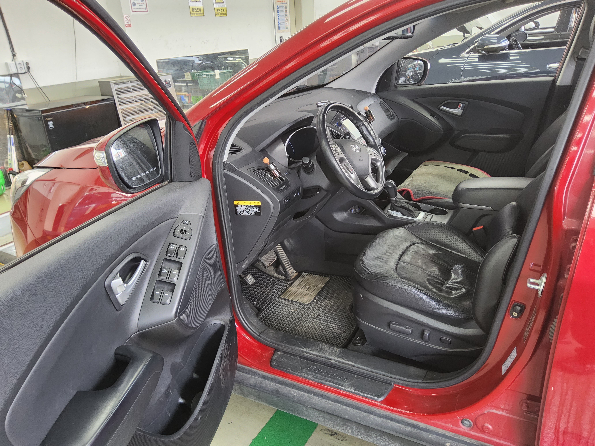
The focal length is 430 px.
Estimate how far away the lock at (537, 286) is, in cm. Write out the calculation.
Edges: (545, 273), (538, 297)
Real span ~ 5.5 cm
Span in the image = sqrt((545 - 538)**2 + (297 - 273)**2) = 25 px
Depth = focal length * real span / span in the image = 430 * 5.5 / 25 = 94.6 cm
